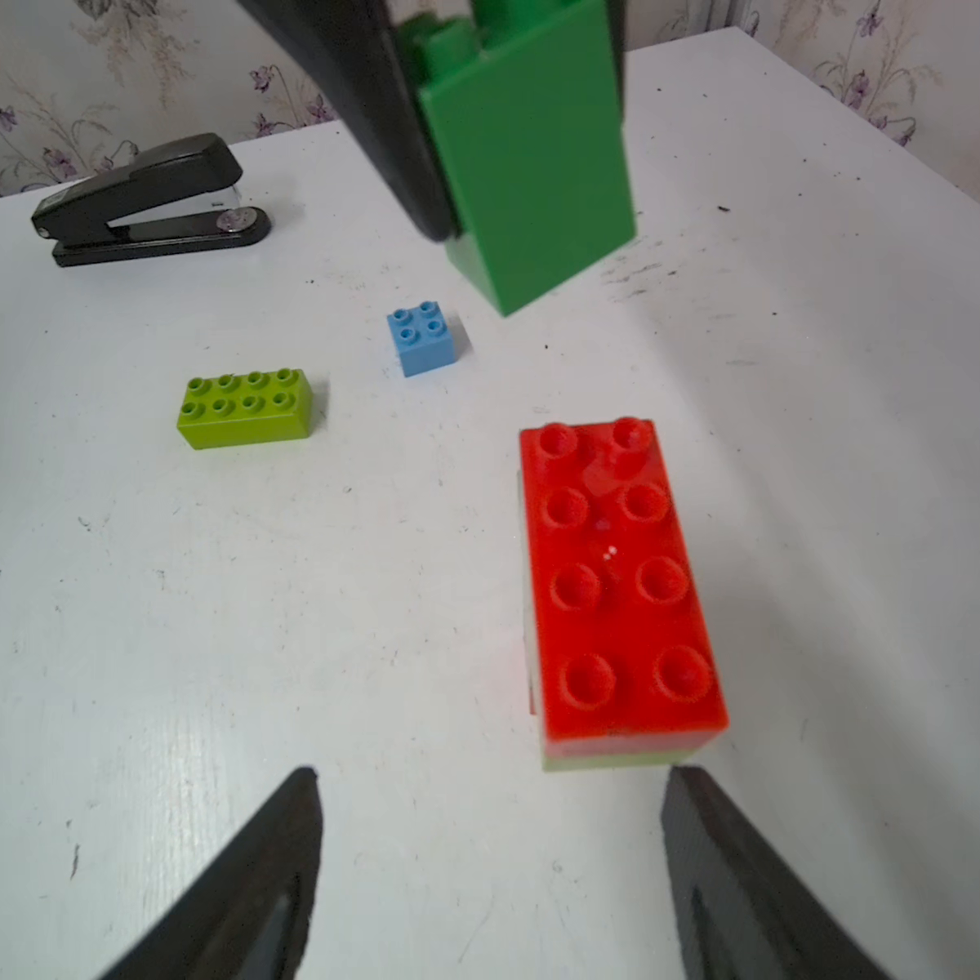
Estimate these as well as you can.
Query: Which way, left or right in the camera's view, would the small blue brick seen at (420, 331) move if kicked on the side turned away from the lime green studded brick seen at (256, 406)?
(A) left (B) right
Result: A
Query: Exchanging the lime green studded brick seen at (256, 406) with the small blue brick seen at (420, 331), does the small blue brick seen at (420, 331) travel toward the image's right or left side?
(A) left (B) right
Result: A
